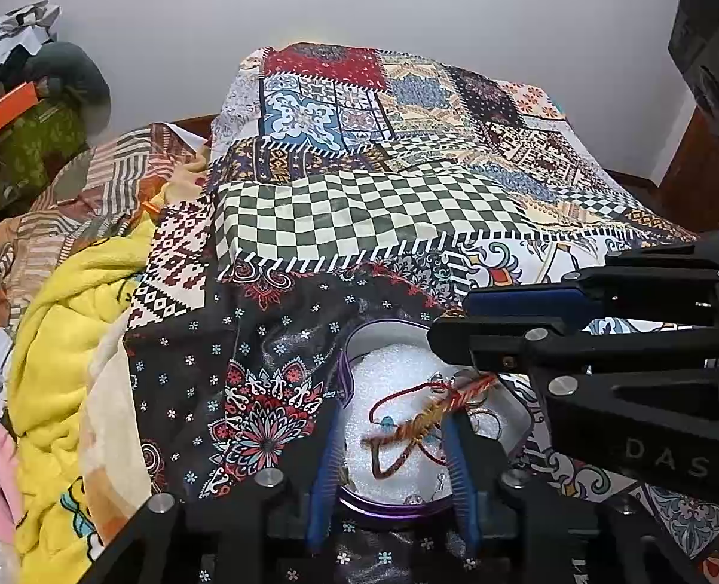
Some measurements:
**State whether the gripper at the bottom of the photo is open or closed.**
It is open.

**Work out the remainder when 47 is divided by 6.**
The remainder is 5.

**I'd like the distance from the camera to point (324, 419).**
10.8 cm

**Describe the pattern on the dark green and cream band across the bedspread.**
It has a checkerboard pattern of alternating squares.

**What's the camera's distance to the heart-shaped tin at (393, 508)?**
12.8 cm

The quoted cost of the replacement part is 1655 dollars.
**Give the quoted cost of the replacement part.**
The replacement part is quoted at 1655 dollars.

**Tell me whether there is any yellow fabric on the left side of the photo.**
Yes, there is yellow fabric on the left side.

